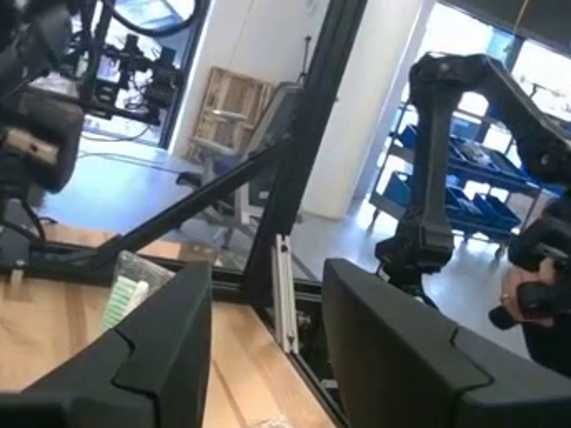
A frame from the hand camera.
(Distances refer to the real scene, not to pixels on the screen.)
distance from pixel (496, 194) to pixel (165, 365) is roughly 5.447 m
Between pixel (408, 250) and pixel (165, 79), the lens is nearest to pixel (408, 250).
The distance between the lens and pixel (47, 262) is 0.615 m.
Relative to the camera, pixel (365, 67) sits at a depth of 4.492 m.
